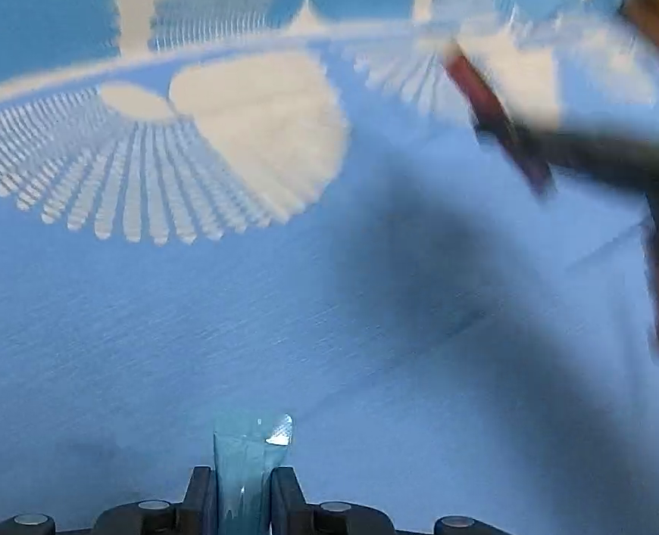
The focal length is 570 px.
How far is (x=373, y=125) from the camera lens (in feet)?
1.329

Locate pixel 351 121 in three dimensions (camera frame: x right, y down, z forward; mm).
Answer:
(17, -106, 399)

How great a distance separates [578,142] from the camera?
232 mm

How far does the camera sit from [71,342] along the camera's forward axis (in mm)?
243

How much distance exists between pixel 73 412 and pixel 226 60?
0.285 m

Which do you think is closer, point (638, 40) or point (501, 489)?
point (501, 489)

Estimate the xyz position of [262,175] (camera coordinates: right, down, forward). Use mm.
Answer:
(-40, -56, 341)

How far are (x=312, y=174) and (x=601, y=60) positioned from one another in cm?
53.1

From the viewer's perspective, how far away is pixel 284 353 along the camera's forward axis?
27.3 cm

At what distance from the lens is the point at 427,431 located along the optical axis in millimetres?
271

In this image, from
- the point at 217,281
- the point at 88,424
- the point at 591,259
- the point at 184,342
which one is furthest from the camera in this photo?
the point at 591,259

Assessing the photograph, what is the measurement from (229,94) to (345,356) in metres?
0.207

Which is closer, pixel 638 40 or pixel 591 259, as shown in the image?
pixel 591 259

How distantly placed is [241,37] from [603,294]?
33.0cm

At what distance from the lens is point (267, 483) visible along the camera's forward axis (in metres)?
0.137

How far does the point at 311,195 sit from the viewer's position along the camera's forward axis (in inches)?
13.52

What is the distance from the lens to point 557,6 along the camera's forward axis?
0.642 meters

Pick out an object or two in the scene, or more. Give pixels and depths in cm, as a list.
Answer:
- teal sachet [243,520]: 13.1 cm
